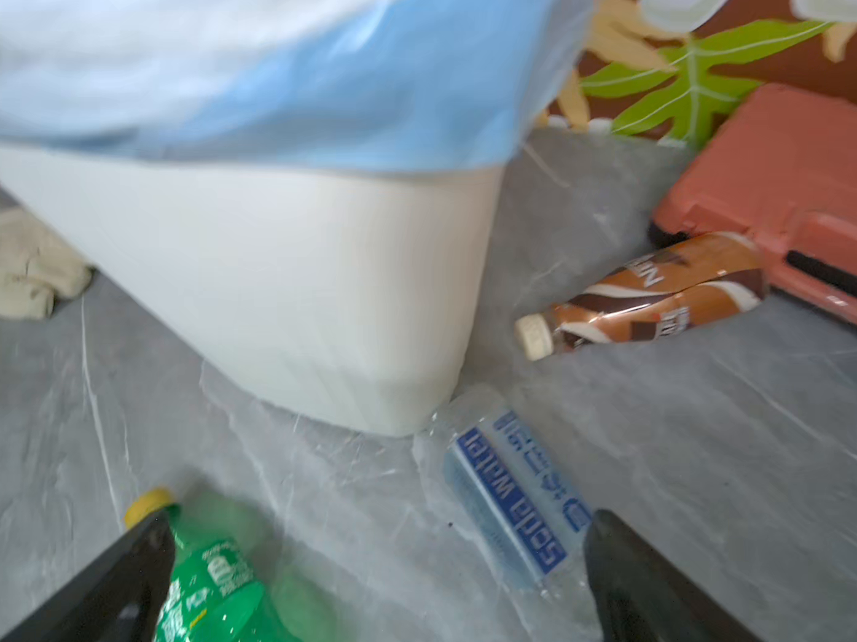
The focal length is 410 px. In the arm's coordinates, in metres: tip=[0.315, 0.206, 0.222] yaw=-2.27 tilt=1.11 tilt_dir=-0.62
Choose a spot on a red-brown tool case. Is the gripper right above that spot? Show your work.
Red-brown tool case: pixel (819, 200)
Where the gripper would land: (423, 593)
Offset right in the image ≈ 0.309 m
Offset up in the image ≈ 0.217 m
Image right, in the arm's axes = (cos(yaw), sin(yaw)) = (cos(-2.27), sin(-2.27)) = (-0.644, -0.765)
Image up, in the arm's axes = (-sin(yaw), cos(yaw)) = (0.765, -0.644)
Move = offset right × image right + offset up × image up = 0.309 × (-0.644, -0.765) + 0.217 × (0.765, -0.644) = (-0.033, -0.376) m
Goal = tip + move = (0.315, 0.206) + (-0.033, -0.376) = (0.282, -0.170) m
Length of the move = √((-0.033)² + (-0.376)²) = 0.377 m
Lined up (within 0.02 m)? 0.377 ≥ 0.02, so no
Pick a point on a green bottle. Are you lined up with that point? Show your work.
Green bottle: pixel (219, 583)
Where the gripper would land: (423, 593)
Offset right in the image ≈ -0.109 m
Offset up in the image ≈ 0.002 m
Image right, in the arm's axes = (cos(yaw), sin(yaw)) = (cos(-2.27), sin(-2.27)) = (-0.644, -0.765)
Image up, in the arm's axes = (-sin(yaw), cos(yaw)) = (0.765, -0.644)
Move = offset right × image right + offset up × image up = -0.109 × (-0.644, -0.765) + 0.002 × (0.765, -0.644) = (0.072, 0.082) m
Goal = tip + move = (0.315, 0.206) + (0.072, 0.082) = (0.387, 0.288) m
Length of the move = √(0.072² + 0.082²) = 0.109 m
Lined up (within 0.02 m)? 0.109 ≥ 0.02, so no
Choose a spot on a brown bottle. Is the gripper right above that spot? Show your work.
Brown bottle: pixel (660, 296)
Where the gripper would land: (423, 593)
Offset right in the image ≈ 0.177 m
Offset up in the image ≈ 0.154 m
Image right, in the arm's axes = (cos(yaw), sin(yaw)) = (cos(-2.27), sin(-2.27)) = (-0.644, -0.765)
Image up, in the arm's axes = (-sin(yaw), cos(yaw)) = (0.765, -0.644)
Move = offset right × image right + offset up × image up = 0.177 × (-0.644, -0.765) + 0.154 × (0.765, -0.644) = (0.004, -0.235) m
Goal = tip + move = (0.315, 0.206) + (0.004, -0.235) = (0.319, -0.029) m
Length of the move = √(0.004² + (-0.235)²) = 0.235 m
Lined up (within 0.02 m)? 0.235 ≥ 0.02, so no
